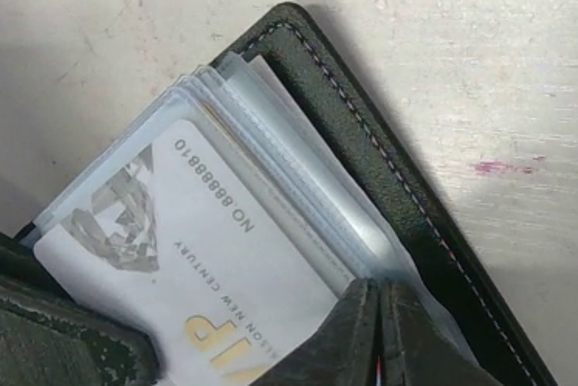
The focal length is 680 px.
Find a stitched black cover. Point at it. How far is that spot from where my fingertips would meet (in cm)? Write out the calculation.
Where the fingertips would meet: at (377, 291), depth ≈ 14.9 cm
Stitched black cover: at (422, 225), depth ≈ 14.1 cm
Forward = object depth - fingertip depth = 14.1 - 14.9 = -0.8 cm
Right of the fingertips ≈ 0.9 cm
Down from the fingertips ≈ -1.5 cm
Distance = √(forward² + right² + down²) = √((-0.8)² + 0.9² + (-1.5)²) = 1.9 cm
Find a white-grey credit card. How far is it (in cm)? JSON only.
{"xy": [189, 256], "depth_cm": 15.0}
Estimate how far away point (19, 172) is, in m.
0.203
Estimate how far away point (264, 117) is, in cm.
13.8
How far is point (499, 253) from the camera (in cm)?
14.2
